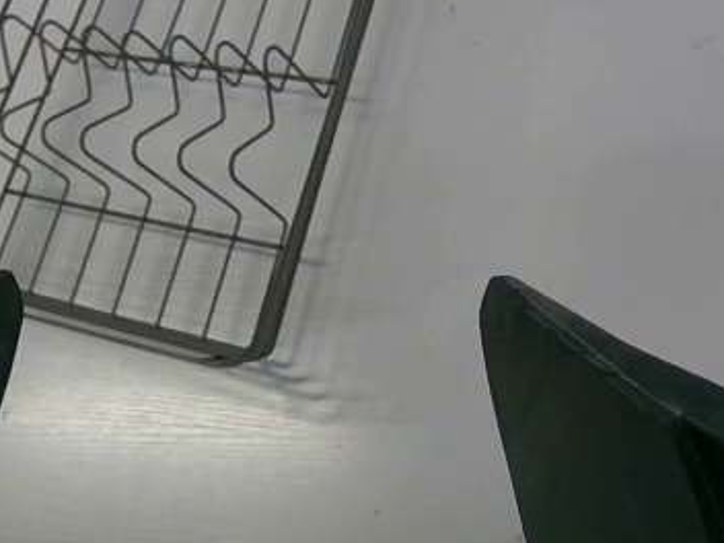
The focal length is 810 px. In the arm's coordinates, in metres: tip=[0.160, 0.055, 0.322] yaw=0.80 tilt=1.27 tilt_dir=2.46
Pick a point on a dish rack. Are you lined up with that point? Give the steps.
Dish rack: at (110, 134)
Spot straight below the gripper: (432, 441)
Offset right in the picture ≈ -0.200 m
Offset up in the picture ≈ 0.203 m
Picture right, in the arm's axes = (cos(yaw), sin(yaw)) = (cos(0.80), sin(0.80)) = (0.697, 0.717)
Picture up, in the arm's axes = (-sin(yaw), cos(yaw)) = (-0.717, 0.697)
Move = offset right · picture right + offset up · picture up = -0.200 · (0.697, 0.717) + 0.203 · (-0.717, 0.697) = (-0.285, -0.002) m
New position = tip + move = (0.160, 0.055) + (-0.285, -0.002) = (-0.125, 0.053) m
Distance to move = √((-0.285)² + (-0.002)²) = 0.285 m
Lined up (within 0.02 m)? 0.285 ≥ 0.02, so no
